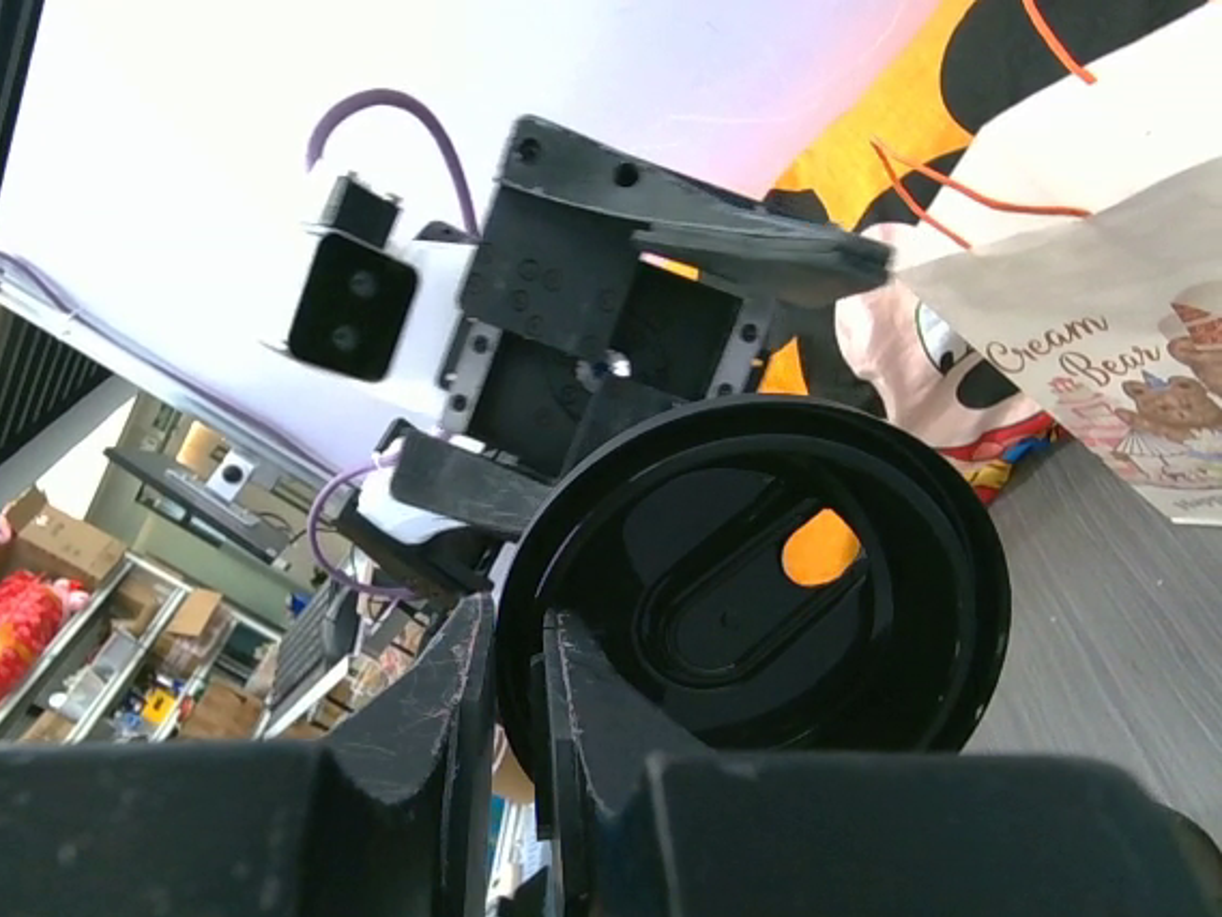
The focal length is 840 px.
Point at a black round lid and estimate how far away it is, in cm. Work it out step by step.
Location: (660, 537)
Edge pixels: (503, 589), (1003, 565)
Size in pixels = sqrt((1003 - 503)^2 + (589 - 565)^2) = 501 px
Actual size: about 8.4 cm
Depth = focal length * actual size / size in pixels = 840 * 8.4 / 501 = 14.1 cm
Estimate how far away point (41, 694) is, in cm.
364.9
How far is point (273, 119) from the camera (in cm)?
78.4
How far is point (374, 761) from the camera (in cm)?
7.5
